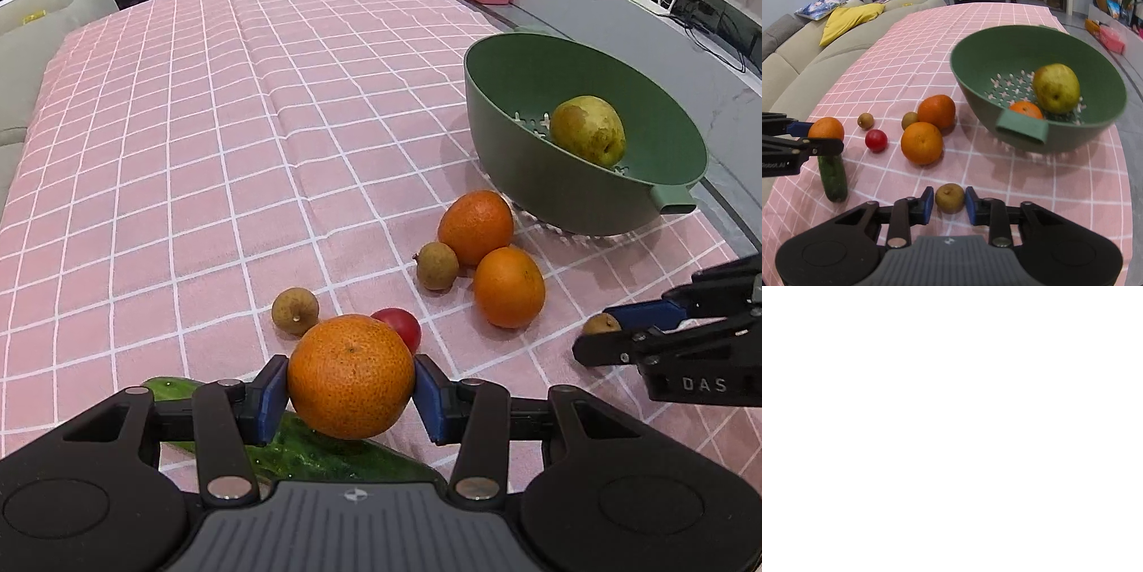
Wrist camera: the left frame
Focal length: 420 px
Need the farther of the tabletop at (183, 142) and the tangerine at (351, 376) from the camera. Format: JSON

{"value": "tabletop"}

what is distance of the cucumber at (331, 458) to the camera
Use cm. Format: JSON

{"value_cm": 15.9}

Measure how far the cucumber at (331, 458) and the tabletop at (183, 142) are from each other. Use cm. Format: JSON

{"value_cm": 29.5}

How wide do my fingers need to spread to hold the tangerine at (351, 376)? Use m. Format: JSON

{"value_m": 0.041}

